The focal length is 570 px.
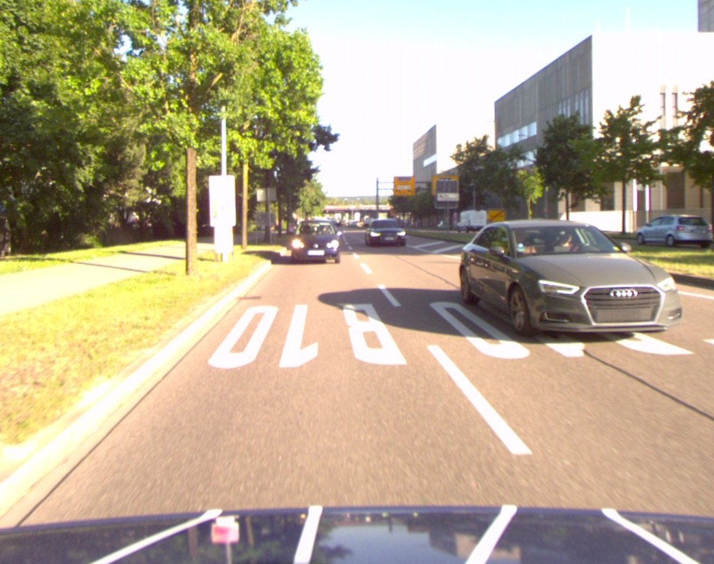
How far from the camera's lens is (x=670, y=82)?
63.0 metres

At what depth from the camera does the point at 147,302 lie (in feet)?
34.5

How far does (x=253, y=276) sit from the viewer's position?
14879 mm

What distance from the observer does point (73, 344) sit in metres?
7.06

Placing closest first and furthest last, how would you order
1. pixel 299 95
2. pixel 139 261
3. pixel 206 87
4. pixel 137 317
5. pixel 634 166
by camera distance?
1. pixel 137 317
2. pixel 206 87
3. pixel 139 261
4. pixel 299 95
5. pixel 634 166

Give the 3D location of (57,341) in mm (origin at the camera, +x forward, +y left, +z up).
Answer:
(7106, 3826, -749)

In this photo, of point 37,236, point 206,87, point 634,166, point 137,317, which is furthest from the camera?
point 634,166

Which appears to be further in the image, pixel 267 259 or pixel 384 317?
pixel 267 259

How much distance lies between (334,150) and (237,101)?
20.5 metres

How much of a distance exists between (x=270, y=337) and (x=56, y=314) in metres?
3.84

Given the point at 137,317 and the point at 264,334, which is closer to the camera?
the point at 264,334

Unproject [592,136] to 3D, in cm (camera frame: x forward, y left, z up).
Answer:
(5309, -2129, 1345)

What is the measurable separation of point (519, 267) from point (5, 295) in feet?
31.5

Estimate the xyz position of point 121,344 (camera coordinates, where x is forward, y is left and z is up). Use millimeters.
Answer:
(6928, 2910, -750)

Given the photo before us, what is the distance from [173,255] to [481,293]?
51.1 feet

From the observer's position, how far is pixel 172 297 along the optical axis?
11.0 m

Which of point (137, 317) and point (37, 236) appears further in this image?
point (37, 236)

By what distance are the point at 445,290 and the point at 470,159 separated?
70.8m

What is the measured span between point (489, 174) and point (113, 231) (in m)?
54.2

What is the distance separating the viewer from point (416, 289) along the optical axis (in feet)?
41.9

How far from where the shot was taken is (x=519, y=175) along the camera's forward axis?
64.2 meters

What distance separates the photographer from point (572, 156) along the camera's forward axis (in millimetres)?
54974

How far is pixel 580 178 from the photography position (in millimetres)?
51776
